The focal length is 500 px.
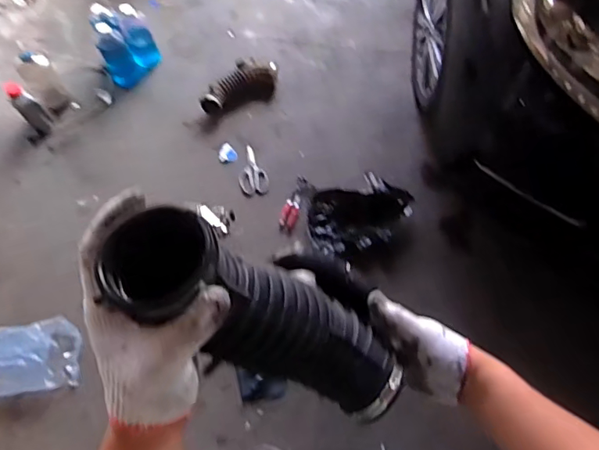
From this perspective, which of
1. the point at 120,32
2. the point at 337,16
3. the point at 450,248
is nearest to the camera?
the point at 450,248

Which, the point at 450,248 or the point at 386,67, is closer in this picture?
the point at 450,248

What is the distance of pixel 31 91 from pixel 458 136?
1448mm

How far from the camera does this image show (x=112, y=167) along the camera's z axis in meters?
1.966

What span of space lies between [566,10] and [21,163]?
1772 millimetres

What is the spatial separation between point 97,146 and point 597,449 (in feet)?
6.181

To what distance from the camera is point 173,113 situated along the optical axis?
80.64 inches

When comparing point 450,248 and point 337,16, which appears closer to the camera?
point 450,248

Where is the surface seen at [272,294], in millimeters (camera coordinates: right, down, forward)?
(-20, 57, 423)

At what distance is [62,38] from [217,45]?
0.607 metres

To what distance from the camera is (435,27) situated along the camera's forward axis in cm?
159.6

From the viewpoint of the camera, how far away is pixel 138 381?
0.351 meters

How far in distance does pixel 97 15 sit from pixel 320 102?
831mm

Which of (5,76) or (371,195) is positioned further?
(5,76)

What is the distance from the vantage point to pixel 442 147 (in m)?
1.571

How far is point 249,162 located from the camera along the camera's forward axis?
5.915ft

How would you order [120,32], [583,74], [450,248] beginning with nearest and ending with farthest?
[583,74]
[450,248]
[120,32]

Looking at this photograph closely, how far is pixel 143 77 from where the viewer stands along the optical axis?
2.015m

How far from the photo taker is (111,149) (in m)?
1.977

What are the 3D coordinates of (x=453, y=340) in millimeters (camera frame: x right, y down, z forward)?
(165, 122, 522)

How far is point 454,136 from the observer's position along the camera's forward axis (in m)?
1.520

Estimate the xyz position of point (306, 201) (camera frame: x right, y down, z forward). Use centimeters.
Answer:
(2.9, -8.1, 172.3)

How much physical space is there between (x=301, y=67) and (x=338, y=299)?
1.617 meters
